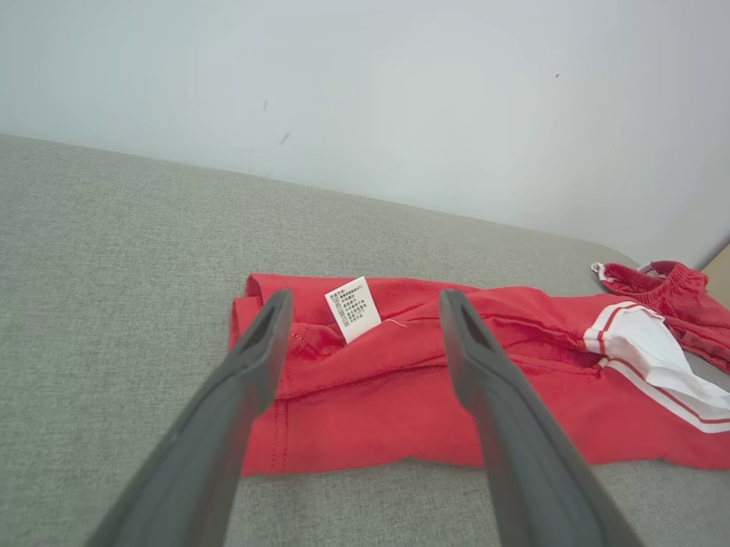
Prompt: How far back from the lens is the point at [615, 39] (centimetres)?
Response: Approx. 52.8 cm

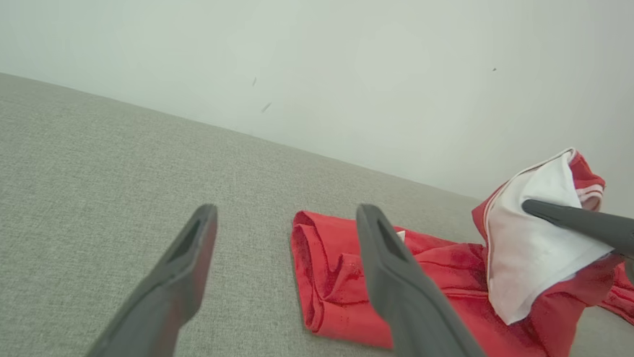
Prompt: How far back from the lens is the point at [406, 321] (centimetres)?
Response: Approx. 7.1 cm

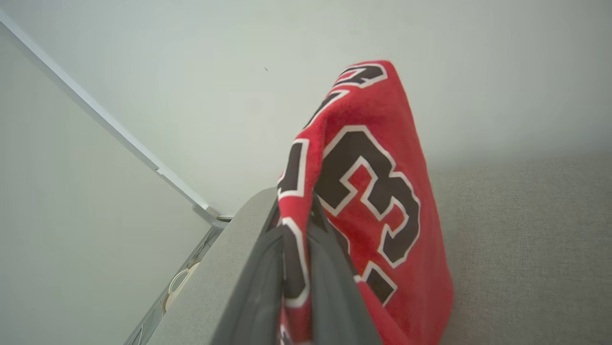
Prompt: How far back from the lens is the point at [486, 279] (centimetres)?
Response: Approx. 21.6 cm

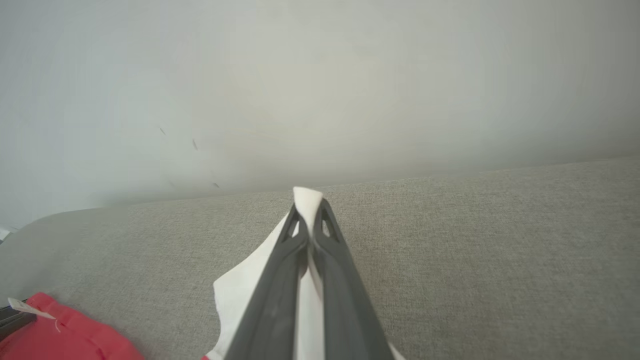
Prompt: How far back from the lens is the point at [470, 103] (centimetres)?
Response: Approx. 22.6 cm

